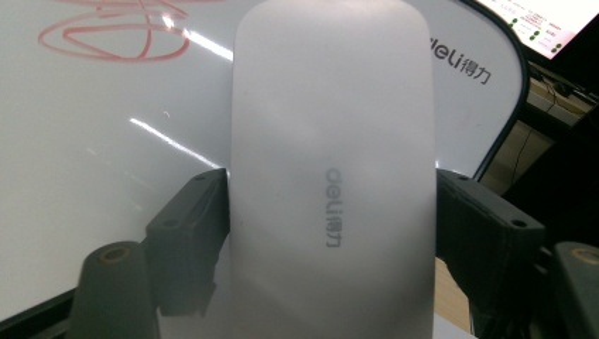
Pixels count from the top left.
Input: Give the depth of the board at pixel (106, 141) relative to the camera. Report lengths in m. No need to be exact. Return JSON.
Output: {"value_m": 0.12}
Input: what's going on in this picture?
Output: a gripper with dark fingers is holding a pale deli eraser over a shiny whiteboard that has some red marker scribbles on it.
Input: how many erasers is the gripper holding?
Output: the gripper is holding one eraser.
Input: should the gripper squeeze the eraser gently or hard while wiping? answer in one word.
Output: gently
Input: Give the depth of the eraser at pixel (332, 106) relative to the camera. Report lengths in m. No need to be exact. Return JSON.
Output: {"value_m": 0.09}
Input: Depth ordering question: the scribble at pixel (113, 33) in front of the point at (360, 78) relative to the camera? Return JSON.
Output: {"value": false}
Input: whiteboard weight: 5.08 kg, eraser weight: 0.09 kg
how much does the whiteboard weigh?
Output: it weighs 5.08 kg
